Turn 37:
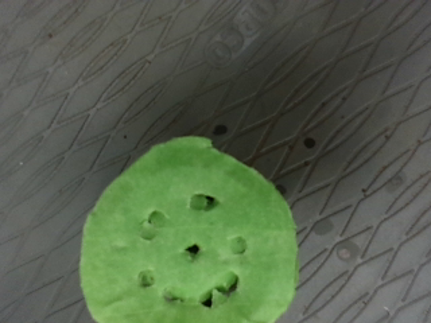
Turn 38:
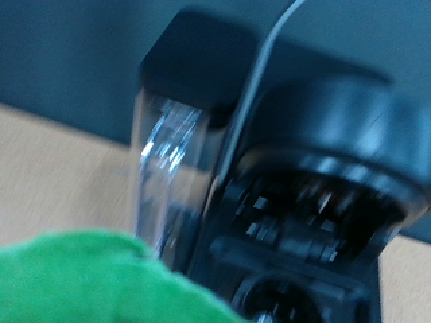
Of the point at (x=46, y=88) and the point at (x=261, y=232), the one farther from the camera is the point at (x=46, y=88).
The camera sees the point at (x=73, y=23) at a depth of 550 mm.
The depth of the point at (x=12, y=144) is 614 mm.
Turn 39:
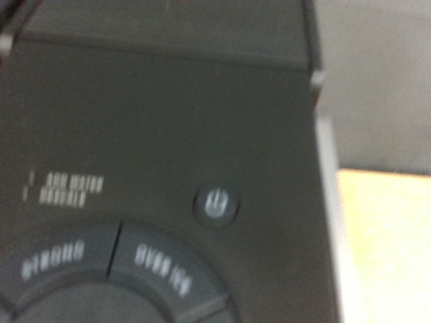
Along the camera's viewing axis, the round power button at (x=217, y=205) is 111 mm out.
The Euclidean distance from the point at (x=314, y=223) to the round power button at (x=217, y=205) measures 26 mm.
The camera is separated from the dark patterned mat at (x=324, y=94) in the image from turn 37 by 141 mm.
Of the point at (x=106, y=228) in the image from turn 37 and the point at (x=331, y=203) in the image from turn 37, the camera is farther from the point at (x=331, y=203) in the image from turn 37.
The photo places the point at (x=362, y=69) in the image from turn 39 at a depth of 462 mm.
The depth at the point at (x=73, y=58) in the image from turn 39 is 145 mm.
